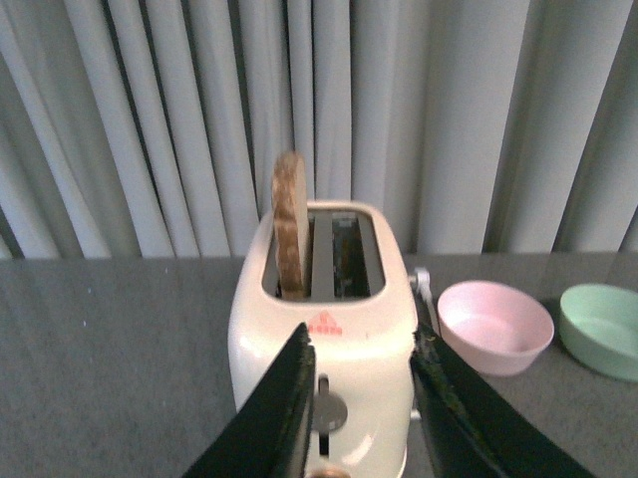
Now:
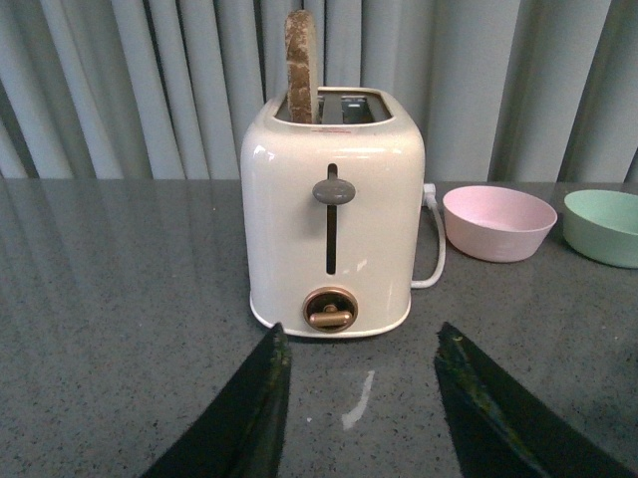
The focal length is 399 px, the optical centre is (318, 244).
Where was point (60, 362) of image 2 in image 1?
out of view
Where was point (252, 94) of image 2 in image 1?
[241, 178]
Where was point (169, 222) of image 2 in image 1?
[159, 321]
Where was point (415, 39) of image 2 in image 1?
[407, 121]
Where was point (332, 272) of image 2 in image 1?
[325, 455]
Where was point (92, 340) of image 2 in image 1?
out of view
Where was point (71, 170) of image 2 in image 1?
[57, 248]
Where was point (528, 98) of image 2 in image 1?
[522, 173]
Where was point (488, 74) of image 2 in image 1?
[482, 157]
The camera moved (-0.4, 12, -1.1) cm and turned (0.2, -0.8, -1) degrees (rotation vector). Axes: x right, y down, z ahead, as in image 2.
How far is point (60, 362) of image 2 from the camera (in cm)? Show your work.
Match in image 1: out of view, so can't triangulate
Depth ≈ 29.4 cm
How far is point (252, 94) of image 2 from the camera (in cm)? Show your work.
Match in image 1: (241, 178)
Lens distortion: small
Without the rotation = (241, 178) rotated by (-0.2, 0.8, 1) degrees = (248, 178)
Parallax in y = 178 - 94 = 84 px
Pixels from centre = 178 - 244 = -66 px
Depth = (focal length * move down - pixels from centre * move ahead) / parallax = (399 * 12 - (-66) * (-1.1)) / 84 = (4788 - 72.6) / 84 = 4715.4 / 84 = 56.1 cm
